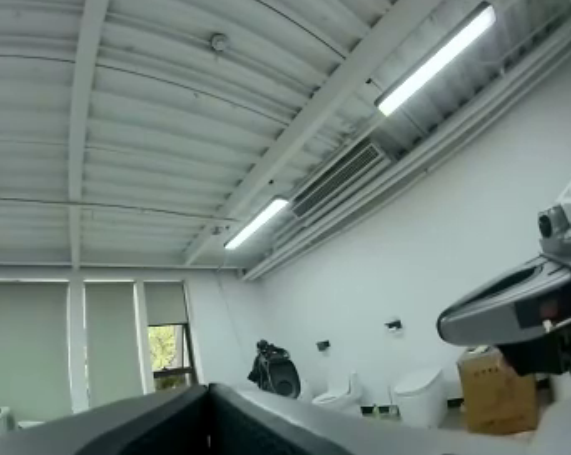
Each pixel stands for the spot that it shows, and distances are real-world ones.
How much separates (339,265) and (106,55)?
11.369 feet

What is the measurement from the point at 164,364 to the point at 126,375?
63.6 cm

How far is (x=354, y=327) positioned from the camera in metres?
3.327

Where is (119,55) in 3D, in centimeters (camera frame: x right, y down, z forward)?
(-91.2, -111.3, 119.1)

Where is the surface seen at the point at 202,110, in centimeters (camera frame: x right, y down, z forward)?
(-58.1, -91.6, 180.8)

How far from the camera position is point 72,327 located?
2280 mm

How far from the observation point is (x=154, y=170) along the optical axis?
2114 mm

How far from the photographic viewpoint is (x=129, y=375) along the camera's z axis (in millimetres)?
2539

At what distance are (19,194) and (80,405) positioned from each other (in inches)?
104.48

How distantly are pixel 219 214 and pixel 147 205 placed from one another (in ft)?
2.849

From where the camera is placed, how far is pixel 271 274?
14.989 feet

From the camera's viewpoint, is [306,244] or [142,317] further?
[306,244]

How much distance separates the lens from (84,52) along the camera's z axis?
3.126 ft

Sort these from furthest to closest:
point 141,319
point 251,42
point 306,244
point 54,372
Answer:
1. point 306,244
2. point 141,319
3. point 54,372
4. point 251,42

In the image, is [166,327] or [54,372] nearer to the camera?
[54,372]

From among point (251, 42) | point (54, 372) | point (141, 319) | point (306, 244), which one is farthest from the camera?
point (306, 244)

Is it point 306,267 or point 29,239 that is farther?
point 306,267

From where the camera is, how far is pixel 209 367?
10.875ft

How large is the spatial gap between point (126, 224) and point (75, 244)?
661 millimetres

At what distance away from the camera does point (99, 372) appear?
2282mm

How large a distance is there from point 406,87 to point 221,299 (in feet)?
12.227

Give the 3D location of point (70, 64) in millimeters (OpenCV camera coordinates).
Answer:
(-1189, -1084, 1055)

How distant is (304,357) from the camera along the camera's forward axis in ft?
12.436
